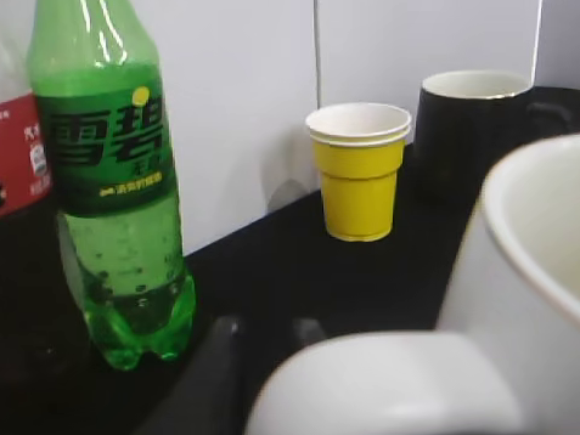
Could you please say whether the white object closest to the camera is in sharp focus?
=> No, it looks blurry
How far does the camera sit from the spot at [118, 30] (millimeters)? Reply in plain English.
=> From where the picture was taken, the spot at [118, 30] is about 247 mm away.
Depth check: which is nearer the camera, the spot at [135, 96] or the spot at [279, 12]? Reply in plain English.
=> For the spot at [135, 96] versus the spot at [279, 12], closer to the camera is the spot at [135, 96].
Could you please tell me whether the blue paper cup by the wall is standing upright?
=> It is standing upright, but the paper cup is yellow rather than blue.
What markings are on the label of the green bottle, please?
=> Large Chinese characters and a yellow dot
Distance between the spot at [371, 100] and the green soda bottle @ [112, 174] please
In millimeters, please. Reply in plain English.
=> Measured point to point, the spot at [371, 100] and the green soda bottle @ [112, 174] are 324 mm apart.
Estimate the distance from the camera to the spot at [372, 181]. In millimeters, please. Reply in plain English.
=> From the lens, the spot at [372, 181] is about 405 mm away.
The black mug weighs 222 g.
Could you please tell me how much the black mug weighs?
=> 222 g
